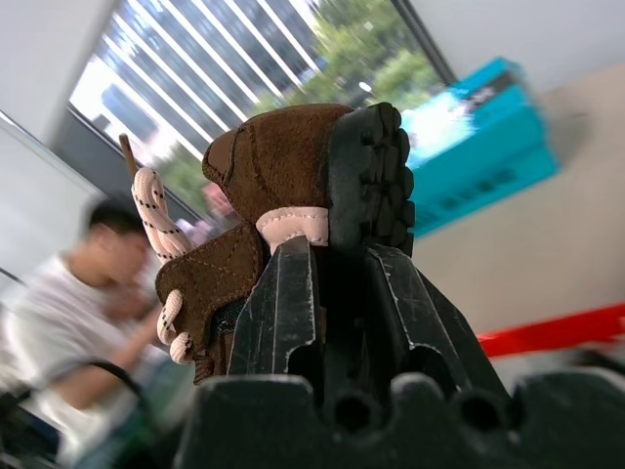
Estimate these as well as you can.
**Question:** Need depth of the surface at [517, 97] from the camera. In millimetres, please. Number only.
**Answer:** 369

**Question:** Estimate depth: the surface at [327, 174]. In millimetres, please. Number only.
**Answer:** 107

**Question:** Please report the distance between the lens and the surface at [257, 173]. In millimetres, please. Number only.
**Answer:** 115

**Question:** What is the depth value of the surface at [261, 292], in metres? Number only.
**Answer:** 0.074

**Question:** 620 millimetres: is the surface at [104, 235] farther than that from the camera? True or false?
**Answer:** True

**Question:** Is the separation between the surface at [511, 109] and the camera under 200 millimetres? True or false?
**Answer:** False

